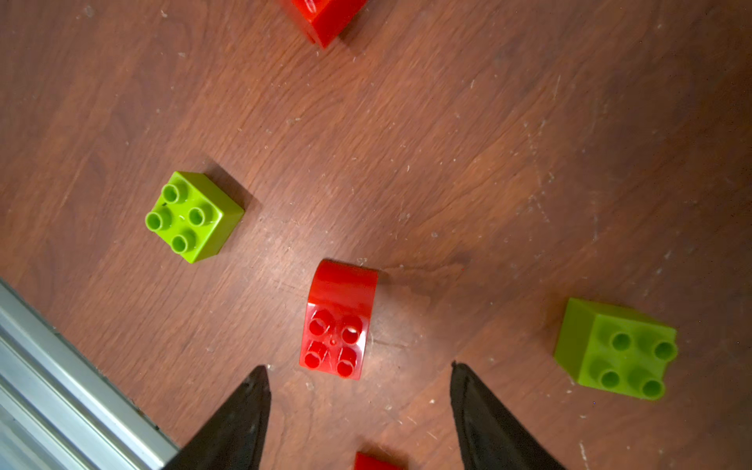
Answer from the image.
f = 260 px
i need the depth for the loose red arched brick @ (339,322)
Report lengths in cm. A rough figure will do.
Around 13 cm.

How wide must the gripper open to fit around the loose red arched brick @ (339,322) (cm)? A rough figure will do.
I'd say 3 cm.

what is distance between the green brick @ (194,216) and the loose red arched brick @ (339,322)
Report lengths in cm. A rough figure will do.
Approximately 8 cm.

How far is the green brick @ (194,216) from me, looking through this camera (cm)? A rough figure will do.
13 cm, roughly.

